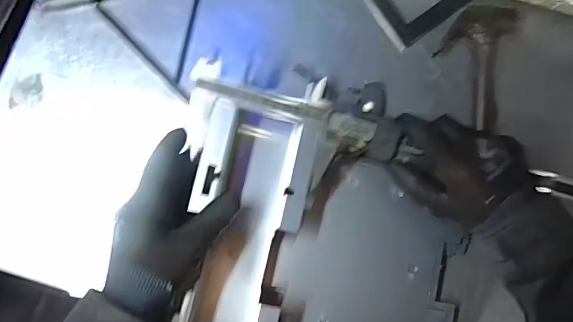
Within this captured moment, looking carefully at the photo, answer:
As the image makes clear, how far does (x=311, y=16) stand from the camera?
50.2cm

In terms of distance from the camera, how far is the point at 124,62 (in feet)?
1.561

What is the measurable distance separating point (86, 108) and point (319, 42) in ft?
0.869

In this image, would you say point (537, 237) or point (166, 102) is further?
point (166, 102)

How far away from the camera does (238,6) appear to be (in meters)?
0.491

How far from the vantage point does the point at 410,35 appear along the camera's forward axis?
1.641 feet

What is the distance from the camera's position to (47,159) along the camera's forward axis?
1.548ft

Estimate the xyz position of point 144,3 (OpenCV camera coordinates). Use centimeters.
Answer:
(-14.9, -16.6, 47.6)

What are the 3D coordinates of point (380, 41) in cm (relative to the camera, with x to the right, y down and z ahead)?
(11.1, -13.9, 50.3)

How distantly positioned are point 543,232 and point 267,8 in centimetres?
36.7

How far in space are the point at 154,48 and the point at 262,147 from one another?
15.9 centimetres

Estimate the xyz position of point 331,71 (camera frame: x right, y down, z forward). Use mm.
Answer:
(53, -104, 501)

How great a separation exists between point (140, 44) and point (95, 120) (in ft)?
0.309

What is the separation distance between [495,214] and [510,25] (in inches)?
9.92

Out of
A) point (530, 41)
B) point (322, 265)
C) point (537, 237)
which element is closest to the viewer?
point (537, 237)

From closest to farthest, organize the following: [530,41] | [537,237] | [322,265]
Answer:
1. [537,237]
2. [322,265]
3. [530,41]

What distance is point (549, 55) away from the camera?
0.516 meters

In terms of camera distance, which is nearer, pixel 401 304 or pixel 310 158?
pixel 310 158

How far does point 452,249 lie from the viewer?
0.463 meters

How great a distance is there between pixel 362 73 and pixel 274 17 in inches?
4.69

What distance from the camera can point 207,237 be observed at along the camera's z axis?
0.371m

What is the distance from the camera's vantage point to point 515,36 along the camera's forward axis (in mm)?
522
